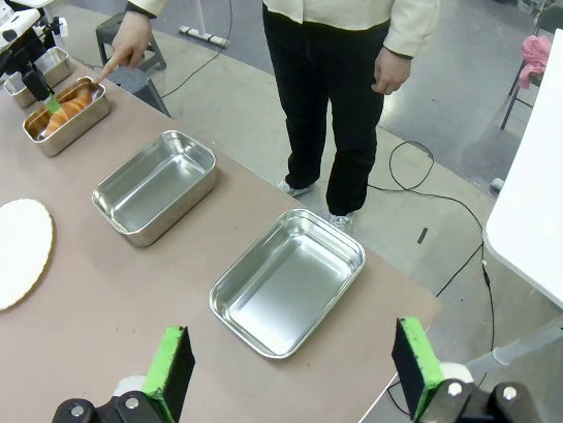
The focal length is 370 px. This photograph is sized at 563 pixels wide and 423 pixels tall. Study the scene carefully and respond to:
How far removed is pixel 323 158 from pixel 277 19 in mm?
1007

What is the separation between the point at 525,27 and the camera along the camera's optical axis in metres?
2.772

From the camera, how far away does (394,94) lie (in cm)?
210.2

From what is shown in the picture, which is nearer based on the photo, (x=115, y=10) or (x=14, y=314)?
(x=14, y=314)

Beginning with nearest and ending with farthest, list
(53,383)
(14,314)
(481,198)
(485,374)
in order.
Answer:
(53,383) < (14,314) < (485,374) < (481,198)

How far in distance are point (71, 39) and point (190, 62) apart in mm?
1365

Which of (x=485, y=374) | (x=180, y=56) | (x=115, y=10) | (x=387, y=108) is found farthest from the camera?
(x=115, y=10)

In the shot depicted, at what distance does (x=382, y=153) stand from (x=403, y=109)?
40.6 cm

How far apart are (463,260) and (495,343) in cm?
39.2

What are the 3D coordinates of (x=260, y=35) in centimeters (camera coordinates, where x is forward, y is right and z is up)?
(250.6, -14.4, 127.7)

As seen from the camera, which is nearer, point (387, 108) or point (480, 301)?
point (480, 301)

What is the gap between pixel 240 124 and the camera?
1.995m

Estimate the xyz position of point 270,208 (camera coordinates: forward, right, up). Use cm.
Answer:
(57.0, -1.7, 0.5)

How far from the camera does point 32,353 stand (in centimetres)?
44.1

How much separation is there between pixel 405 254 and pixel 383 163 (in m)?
0.505

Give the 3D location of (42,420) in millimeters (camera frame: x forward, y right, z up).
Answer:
(385, -334, -288)

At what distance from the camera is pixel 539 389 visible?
1124 mm

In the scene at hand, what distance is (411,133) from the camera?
1.915 meters

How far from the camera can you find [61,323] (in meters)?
0.469

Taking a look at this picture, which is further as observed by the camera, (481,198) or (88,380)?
(481,198)

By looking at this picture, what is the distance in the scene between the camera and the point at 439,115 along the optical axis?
6.562ft

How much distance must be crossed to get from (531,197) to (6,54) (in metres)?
0.961

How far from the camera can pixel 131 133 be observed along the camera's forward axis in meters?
0.681
